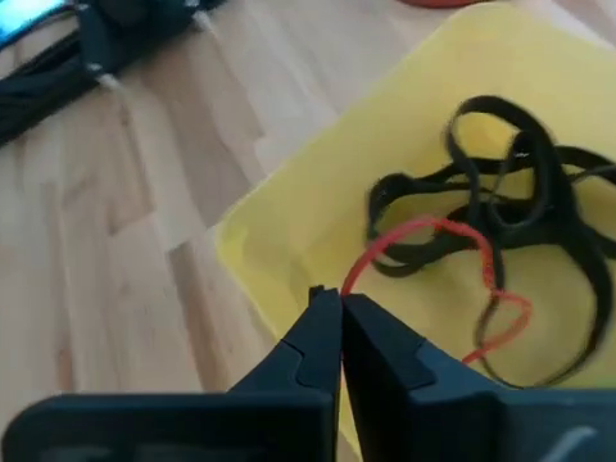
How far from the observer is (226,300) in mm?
262

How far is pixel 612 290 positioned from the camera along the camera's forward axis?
184 mm

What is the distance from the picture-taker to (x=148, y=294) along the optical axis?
0.935 feet

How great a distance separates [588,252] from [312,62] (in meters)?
0.23

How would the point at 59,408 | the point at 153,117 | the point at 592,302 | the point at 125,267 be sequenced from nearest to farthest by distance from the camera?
the point at 59,408, the point at 592,302, the point at 125,267, the point at 153,117

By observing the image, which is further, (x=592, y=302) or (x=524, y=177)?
(x=524, y=177)

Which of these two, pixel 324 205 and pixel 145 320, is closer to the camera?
pixel 324 205

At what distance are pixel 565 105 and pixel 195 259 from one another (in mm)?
236

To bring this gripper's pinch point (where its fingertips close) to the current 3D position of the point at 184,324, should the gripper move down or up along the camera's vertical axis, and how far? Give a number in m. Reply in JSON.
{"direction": "down", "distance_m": 0.041}

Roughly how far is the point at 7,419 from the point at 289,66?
1.068 ft

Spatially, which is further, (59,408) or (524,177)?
(524,177)

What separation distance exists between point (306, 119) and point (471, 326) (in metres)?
0.18

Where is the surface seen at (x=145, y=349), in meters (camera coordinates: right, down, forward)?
(-0.105, 0.077, 0.268)

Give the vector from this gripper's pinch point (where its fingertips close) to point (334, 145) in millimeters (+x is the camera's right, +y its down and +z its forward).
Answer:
(3, -62, 102)

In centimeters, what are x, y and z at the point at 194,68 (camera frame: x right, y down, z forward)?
(-10.0, -14.3, 36.5)

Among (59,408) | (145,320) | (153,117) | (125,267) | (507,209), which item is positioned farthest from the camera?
(153,117)

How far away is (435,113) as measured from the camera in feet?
0.75

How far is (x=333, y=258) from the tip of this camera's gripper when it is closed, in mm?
139

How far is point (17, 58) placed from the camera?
47.3 cm

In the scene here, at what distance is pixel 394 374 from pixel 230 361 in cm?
19.9

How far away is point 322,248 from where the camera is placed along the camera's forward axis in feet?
0.83

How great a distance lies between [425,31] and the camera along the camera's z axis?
297 millimetres

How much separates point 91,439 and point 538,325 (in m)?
0.21

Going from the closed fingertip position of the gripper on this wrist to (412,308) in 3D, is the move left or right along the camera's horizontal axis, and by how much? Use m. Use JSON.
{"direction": "right", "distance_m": 0.045}

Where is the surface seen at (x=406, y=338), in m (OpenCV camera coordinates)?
(0.018, 0.019, 0.076)

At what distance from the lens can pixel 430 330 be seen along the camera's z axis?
0.21m

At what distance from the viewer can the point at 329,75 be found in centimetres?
31.0
